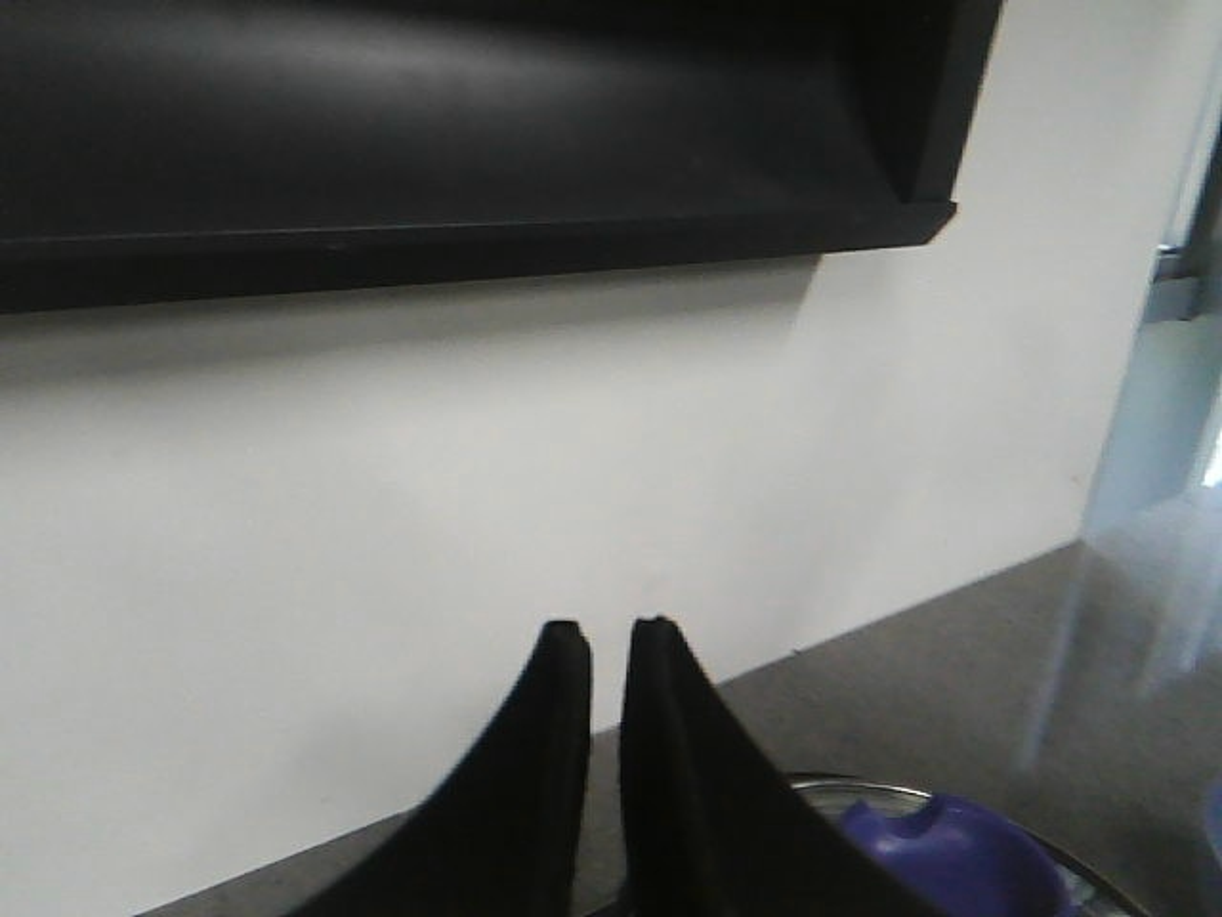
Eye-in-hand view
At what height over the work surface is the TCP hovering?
approx. 12.7in
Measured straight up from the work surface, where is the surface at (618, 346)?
approx. 9.4in
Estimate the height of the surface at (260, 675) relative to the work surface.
approx. 4.2in
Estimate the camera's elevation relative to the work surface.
approx. 15.7in
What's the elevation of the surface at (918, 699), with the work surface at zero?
approx. 0.0in
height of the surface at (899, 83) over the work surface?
approx. 14.6in
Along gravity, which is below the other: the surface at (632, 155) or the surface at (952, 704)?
the surface at (952, 704)
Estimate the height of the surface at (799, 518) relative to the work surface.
approx. 4.1in
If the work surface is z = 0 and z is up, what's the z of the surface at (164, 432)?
approx. 9.2in
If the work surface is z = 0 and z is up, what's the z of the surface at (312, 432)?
approx. 8.7in
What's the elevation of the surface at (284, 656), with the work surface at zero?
approx. 4.5in
